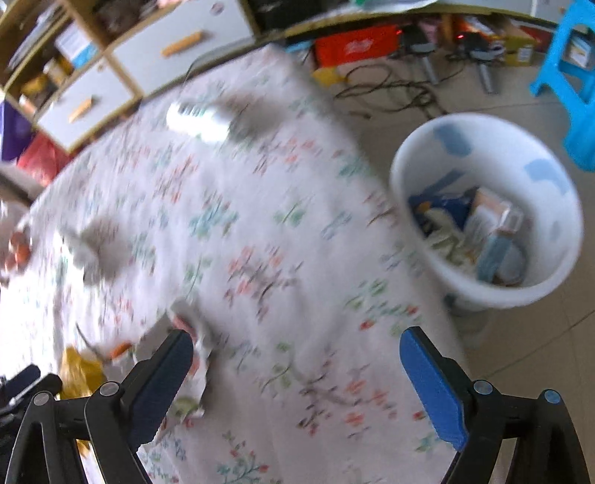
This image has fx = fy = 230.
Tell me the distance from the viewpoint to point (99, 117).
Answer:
~58.4 cm.
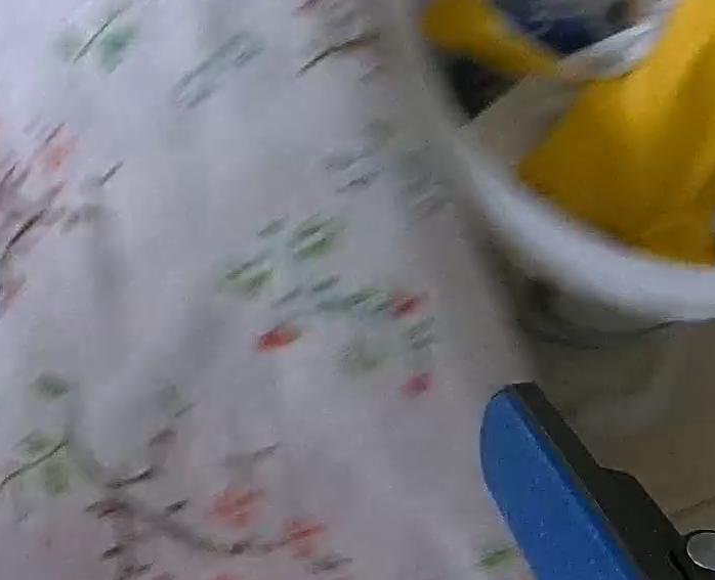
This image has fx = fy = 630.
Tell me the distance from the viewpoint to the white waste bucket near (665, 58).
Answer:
~20.6 cm.
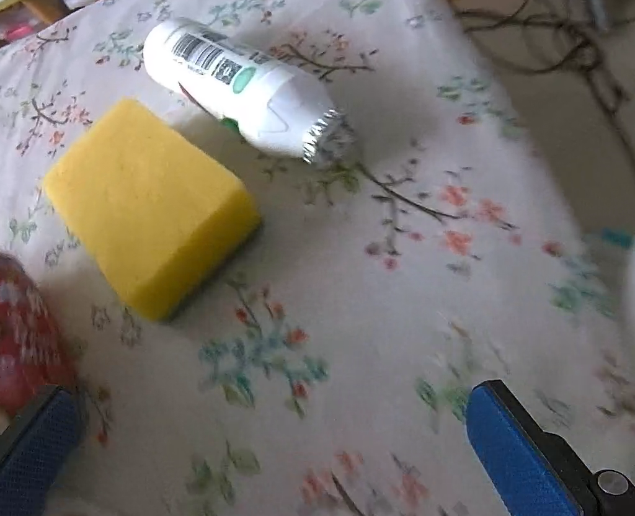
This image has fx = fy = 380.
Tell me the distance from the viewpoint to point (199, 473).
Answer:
~12.3 cm.
